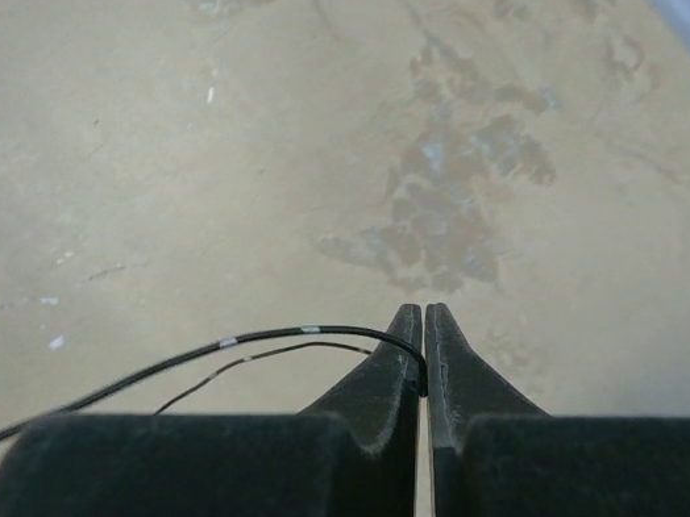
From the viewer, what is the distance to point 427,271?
35.1 centimetres

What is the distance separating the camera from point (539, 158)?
1.250 feet

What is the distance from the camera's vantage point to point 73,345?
311 mm

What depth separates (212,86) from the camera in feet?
1.143

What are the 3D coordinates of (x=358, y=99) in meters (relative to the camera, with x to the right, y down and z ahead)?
(0.010, -0.101, 0.364)

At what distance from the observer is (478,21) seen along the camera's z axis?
392mm

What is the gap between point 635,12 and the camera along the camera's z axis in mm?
422

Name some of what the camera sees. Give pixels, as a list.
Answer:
- hair-thin black strand [308, 329]

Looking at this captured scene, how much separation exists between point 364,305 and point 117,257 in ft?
0.443

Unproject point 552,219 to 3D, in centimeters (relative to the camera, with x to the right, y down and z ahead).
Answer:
(14.2, -2.7, 37.4)

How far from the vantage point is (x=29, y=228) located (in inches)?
12.51

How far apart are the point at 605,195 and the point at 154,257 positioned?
11.64 inches

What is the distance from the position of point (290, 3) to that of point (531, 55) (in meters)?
0.170

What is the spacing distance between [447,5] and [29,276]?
304 mm

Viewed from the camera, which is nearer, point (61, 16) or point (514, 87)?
point (61, 16)

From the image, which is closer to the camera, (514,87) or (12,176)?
(12,176)

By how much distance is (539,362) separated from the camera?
1.161 feet

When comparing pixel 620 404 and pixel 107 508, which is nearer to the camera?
pixel 107 508
